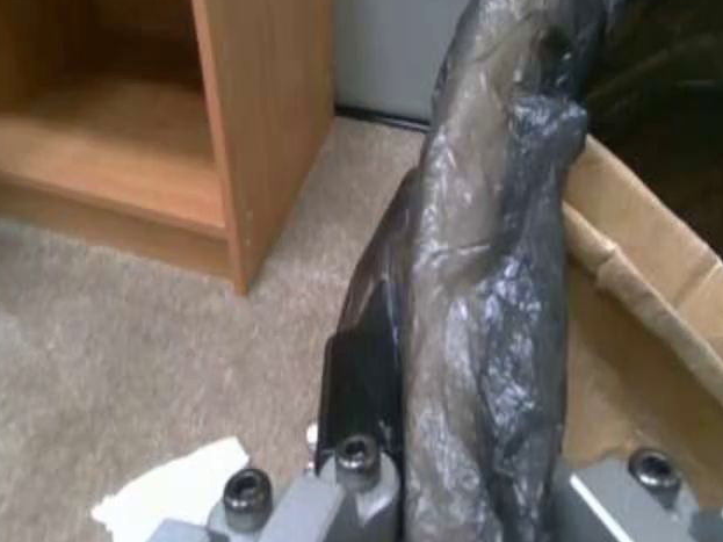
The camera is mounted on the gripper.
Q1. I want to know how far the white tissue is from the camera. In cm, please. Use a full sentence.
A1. In camera coordinates, the white tissue has a depth of 47.3 centimeters.

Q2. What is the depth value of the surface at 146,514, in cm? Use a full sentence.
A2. The z-distance from the camera to the surface at 146,514 is 46.0 centimeters.

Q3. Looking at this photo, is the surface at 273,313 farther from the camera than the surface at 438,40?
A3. No

